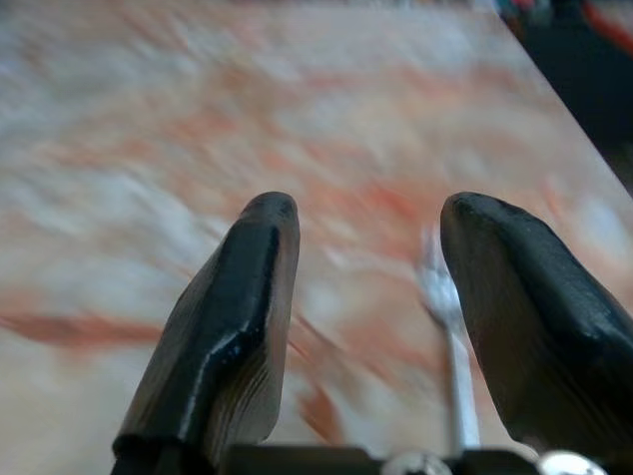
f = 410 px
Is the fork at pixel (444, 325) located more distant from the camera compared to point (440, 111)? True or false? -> false
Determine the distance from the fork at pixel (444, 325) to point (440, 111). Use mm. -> That's roughly 252 mm.
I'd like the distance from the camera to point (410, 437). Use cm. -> The depth is 15.0 cm.
